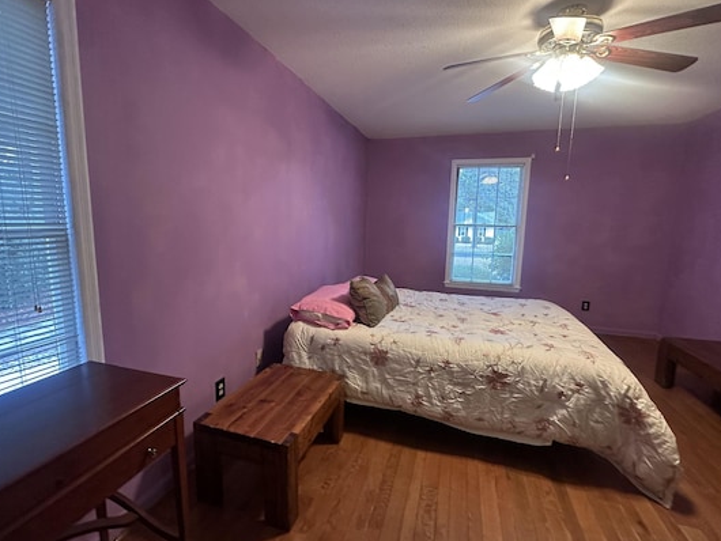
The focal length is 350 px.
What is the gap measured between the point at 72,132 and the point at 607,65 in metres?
3.10

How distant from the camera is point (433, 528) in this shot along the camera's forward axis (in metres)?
1.58

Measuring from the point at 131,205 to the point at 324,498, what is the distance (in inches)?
62.9

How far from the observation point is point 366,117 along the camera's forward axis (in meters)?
3.63

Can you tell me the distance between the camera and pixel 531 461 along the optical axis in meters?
2.06

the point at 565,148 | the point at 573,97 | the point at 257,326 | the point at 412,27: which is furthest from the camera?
the point at 565,148

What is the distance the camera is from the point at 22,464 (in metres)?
0.70

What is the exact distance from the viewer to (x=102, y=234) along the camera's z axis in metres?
1.31

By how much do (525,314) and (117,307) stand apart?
267cm

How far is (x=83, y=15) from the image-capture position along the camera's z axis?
1.20m

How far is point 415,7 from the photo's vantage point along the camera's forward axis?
1754mm

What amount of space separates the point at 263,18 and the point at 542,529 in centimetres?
283

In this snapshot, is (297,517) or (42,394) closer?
(42,394)

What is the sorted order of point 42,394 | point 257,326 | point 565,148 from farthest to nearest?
point 565,148 → point 257,326 → point 42,394

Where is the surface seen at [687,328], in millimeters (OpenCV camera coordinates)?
(3206, 567, 3591)

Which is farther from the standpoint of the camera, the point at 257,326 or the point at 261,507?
the point at 257,326

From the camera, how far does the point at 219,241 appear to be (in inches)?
75.8

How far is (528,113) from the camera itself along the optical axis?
3.48 metres

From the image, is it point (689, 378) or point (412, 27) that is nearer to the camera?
point (412, 27)

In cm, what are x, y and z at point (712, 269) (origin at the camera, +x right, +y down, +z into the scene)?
(317, -1, 330)

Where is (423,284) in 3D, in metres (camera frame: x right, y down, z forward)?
(0.81, 0.18, 4.63)

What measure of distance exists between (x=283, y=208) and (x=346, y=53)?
108 cm

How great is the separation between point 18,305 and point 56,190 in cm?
40
